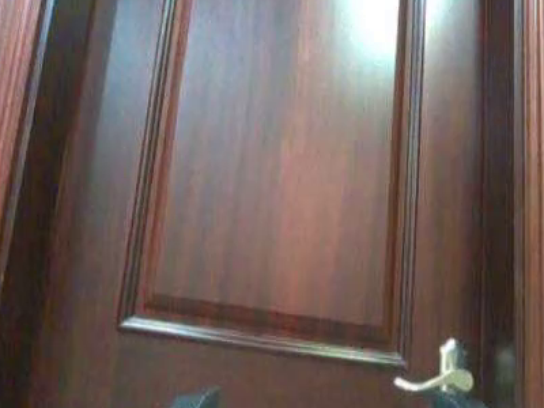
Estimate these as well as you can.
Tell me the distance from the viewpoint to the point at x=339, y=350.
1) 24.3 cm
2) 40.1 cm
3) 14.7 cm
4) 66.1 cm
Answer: 4) 66.1 cm
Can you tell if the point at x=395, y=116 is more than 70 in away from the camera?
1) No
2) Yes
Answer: 1) No
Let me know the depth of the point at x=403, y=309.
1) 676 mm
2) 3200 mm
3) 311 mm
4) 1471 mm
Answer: 1) 676 mm
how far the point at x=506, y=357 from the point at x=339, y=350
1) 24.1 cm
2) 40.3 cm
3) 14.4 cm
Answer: 1) 24.1 cm
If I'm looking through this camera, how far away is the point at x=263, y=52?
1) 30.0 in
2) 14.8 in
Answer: 1) 30.0 in
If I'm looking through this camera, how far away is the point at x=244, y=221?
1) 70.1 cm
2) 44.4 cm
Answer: 1) 70.1 cm
